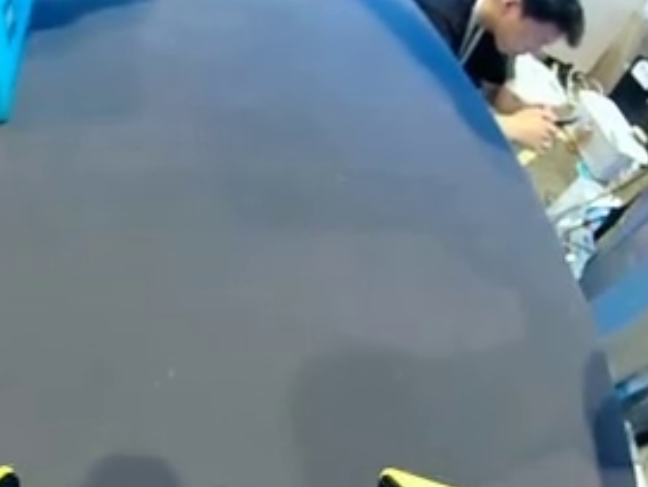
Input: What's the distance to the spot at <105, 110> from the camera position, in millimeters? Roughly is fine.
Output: 483 mm.
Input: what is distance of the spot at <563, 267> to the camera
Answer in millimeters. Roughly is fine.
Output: 581 mm.
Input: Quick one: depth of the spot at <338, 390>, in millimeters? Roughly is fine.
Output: 397 mm.
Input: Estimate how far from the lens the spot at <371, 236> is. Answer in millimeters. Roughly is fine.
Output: 497 mm.
